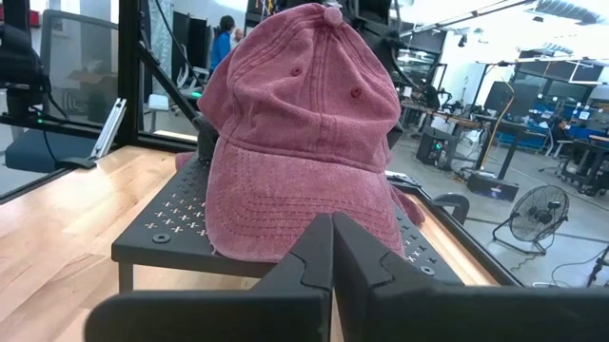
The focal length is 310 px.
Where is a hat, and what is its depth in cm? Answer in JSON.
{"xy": [299, 104], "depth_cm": 22.5}
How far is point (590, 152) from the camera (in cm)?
465.0
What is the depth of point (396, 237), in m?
0.20
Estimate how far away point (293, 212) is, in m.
0.18
